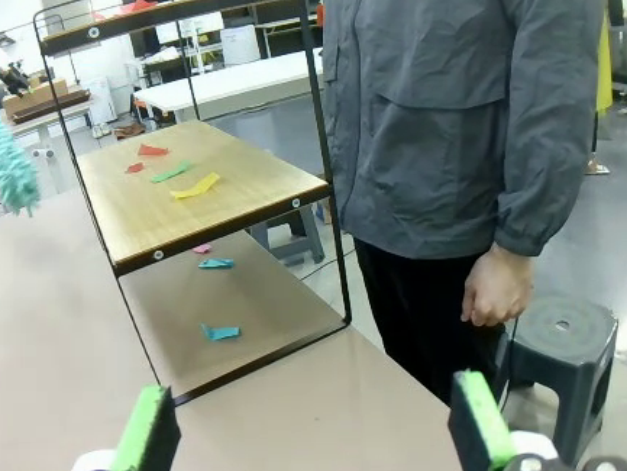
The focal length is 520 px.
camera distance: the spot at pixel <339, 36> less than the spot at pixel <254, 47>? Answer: Yes.
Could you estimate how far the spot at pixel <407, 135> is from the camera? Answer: Its depth is about 24.0 in.
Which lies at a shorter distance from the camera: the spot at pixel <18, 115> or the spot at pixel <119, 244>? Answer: Should be the spot at pixel <119, 244>.
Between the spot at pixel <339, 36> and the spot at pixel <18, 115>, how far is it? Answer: approx 81.3 in
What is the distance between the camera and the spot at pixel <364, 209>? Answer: It's about 28.1 in away.
